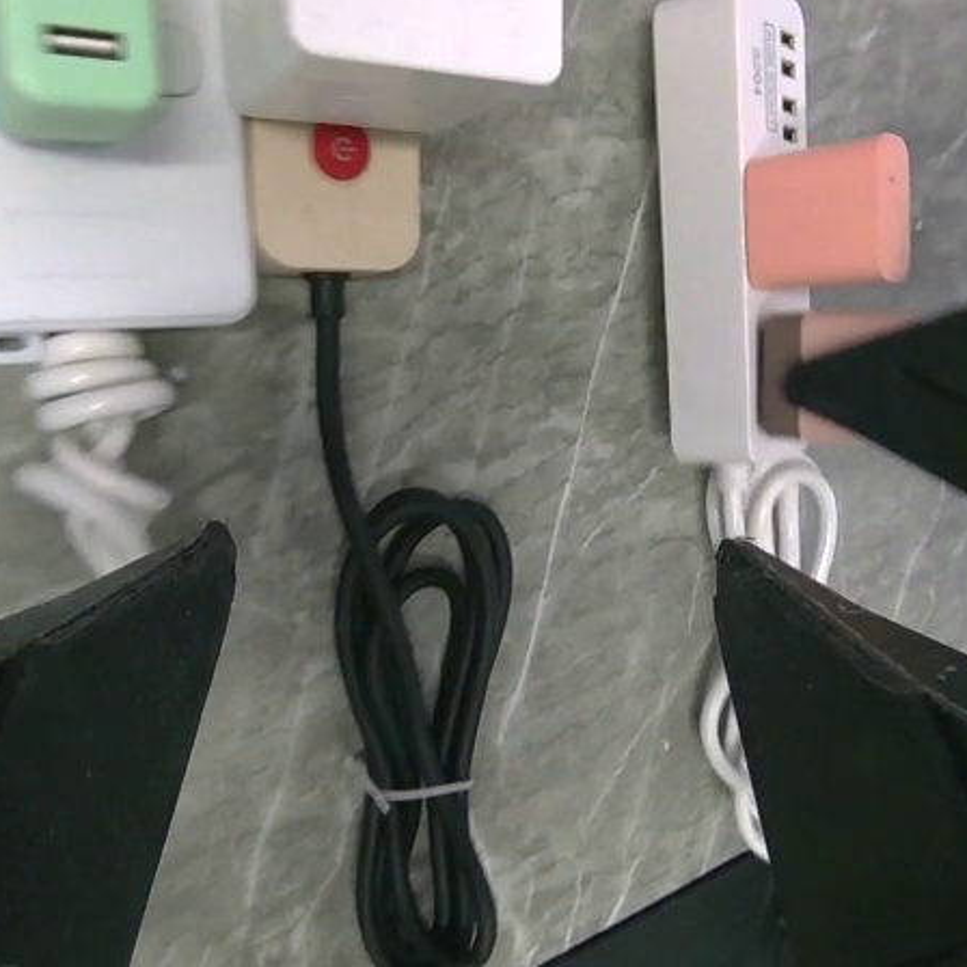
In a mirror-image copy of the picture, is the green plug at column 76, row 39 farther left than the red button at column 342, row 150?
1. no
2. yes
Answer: 1.
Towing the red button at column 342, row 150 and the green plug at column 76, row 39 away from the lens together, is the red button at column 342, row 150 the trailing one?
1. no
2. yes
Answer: 1.
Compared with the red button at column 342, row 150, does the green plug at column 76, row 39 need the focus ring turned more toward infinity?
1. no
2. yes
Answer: 1.
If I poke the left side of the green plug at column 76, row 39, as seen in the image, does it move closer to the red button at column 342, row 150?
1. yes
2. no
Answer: 1.
